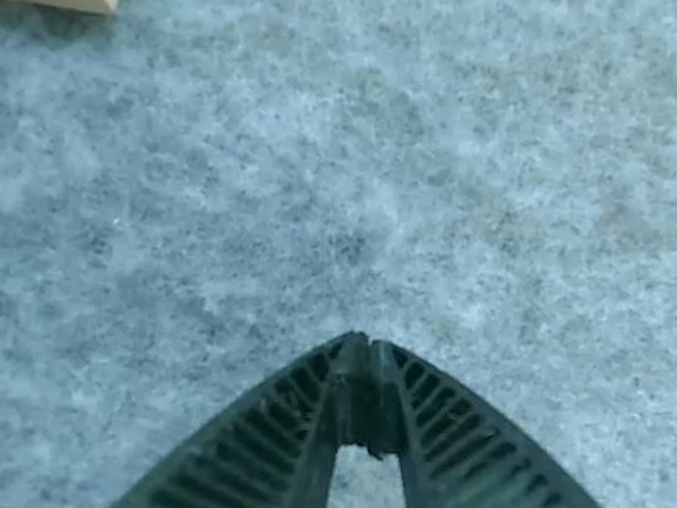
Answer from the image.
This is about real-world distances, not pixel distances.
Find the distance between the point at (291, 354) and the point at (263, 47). I'd say 60mm.
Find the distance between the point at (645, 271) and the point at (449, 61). I'd say 57mm.
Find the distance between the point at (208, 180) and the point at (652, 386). I'd say 95mm.
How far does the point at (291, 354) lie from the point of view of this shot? Maybe 134mm.
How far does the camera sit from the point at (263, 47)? Roughly 139mm.
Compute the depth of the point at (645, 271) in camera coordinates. 135mm or so.
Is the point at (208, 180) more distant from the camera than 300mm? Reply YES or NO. NO
